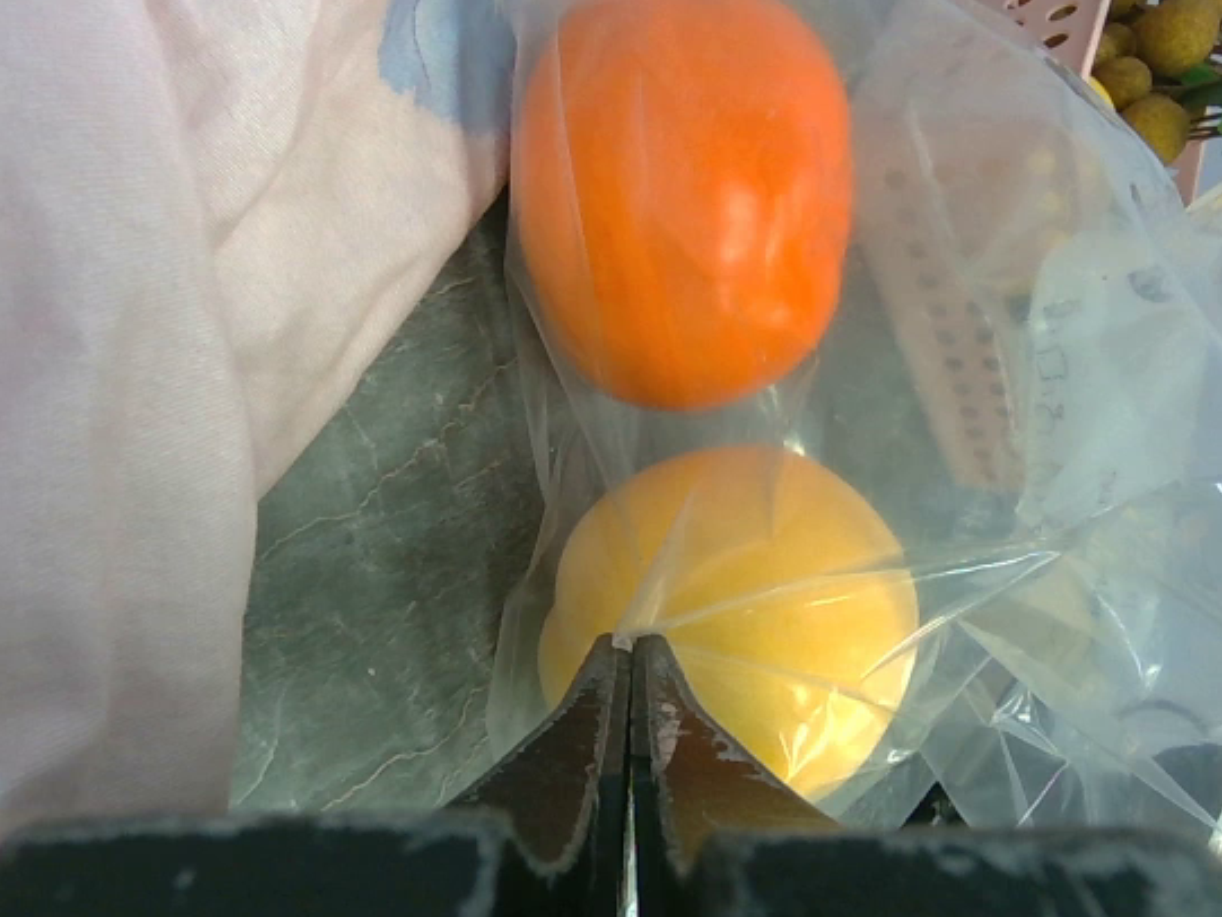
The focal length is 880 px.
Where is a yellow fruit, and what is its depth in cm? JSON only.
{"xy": [1164, 125], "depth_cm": 32.8}
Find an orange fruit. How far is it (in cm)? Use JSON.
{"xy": [744, 554], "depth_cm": 15.8}
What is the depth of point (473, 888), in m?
0.033
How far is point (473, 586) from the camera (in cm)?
18.7
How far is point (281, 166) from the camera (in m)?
0.130
